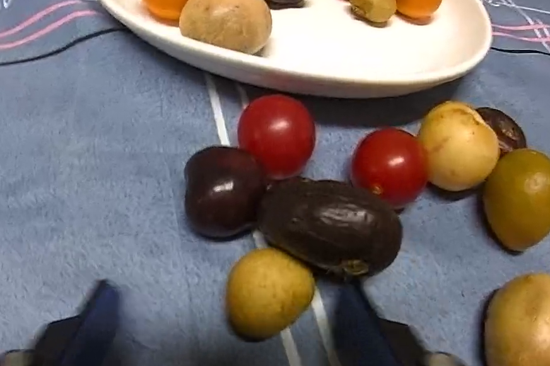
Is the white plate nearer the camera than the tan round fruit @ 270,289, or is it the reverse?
the tan round fruit
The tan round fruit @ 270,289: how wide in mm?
around 27 millimetres
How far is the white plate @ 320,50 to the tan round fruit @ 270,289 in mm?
around 141 millimetres
